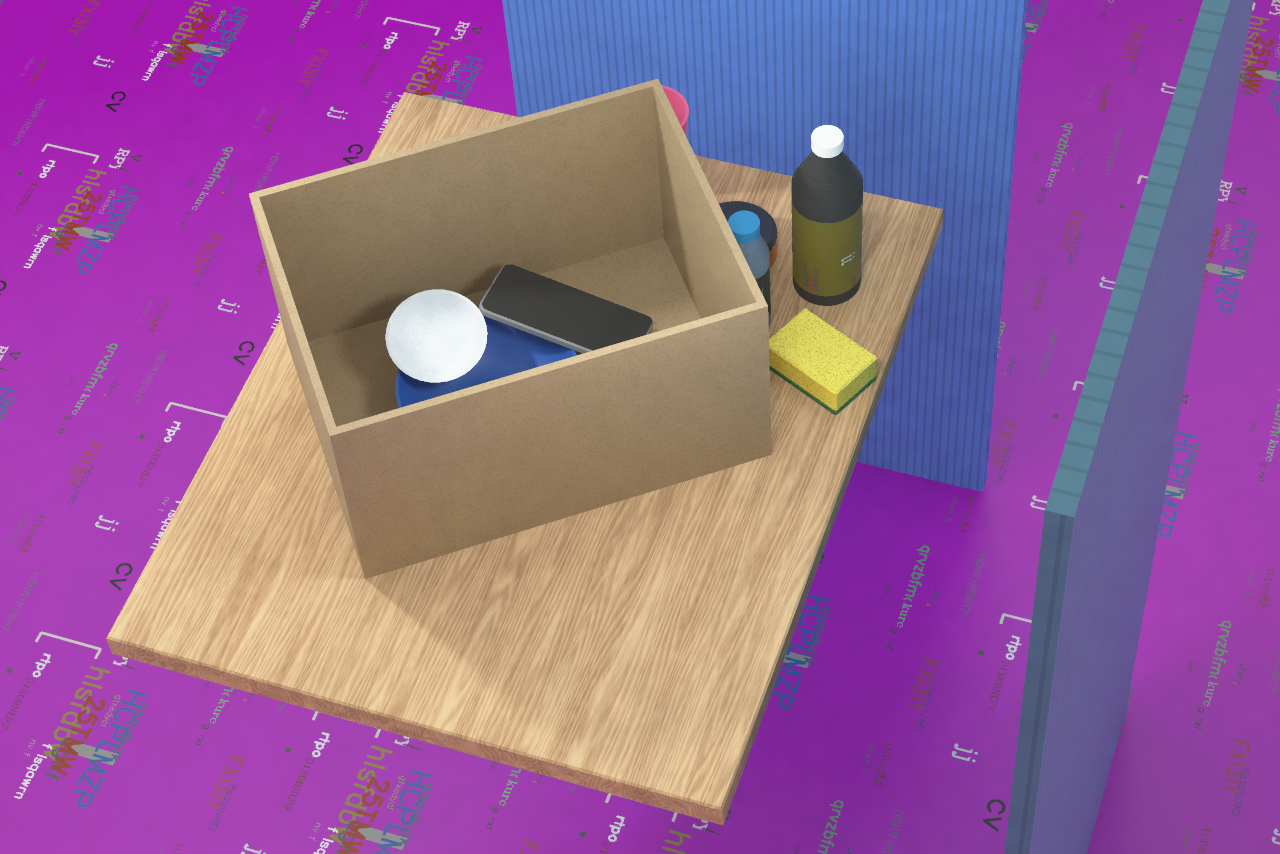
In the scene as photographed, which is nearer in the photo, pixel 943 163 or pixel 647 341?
pixel 647 341

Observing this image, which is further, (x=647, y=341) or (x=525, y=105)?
(x=525, y=105)

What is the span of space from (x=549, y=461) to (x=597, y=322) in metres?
0.204

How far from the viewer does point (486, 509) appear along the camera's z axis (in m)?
2.402

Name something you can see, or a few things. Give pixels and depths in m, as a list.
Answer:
- phone (560, 311): 2.529 m
- bottle (827, 222): 2.491 m

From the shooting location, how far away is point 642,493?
246.3 cm

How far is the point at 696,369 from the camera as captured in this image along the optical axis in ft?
7.691

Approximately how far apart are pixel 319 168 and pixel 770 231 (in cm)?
147.0

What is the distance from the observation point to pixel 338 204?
2462 mm

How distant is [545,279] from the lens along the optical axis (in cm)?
255.6

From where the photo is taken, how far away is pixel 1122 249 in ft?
12.296

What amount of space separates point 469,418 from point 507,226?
32.9 centimetres

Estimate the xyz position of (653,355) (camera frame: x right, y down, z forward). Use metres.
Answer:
(0.012, -0.063, 2.309)

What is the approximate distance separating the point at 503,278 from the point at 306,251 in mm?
193

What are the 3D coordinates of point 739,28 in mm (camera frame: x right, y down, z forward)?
(113, -451, 2970)

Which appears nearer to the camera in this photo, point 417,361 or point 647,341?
point 647,341

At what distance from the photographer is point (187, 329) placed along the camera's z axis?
12.314 ft

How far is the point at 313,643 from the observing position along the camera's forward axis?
7.820 feet
